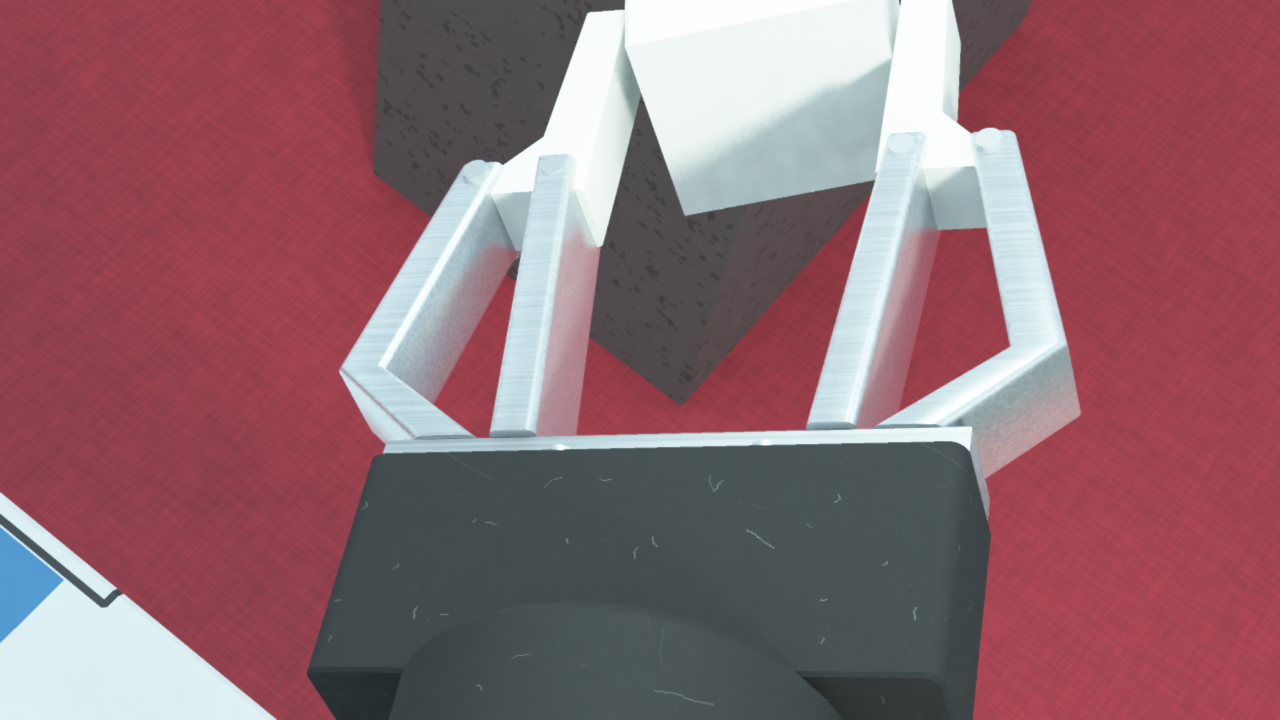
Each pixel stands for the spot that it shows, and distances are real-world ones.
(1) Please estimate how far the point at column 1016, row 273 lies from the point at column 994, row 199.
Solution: 17 mm
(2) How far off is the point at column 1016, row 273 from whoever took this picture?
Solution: 377 mm
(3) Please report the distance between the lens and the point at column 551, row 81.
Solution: 1431 mm
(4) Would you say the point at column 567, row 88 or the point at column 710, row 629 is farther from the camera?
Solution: The point at column 567, row 88
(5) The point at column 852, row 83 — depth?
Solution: 426 mm
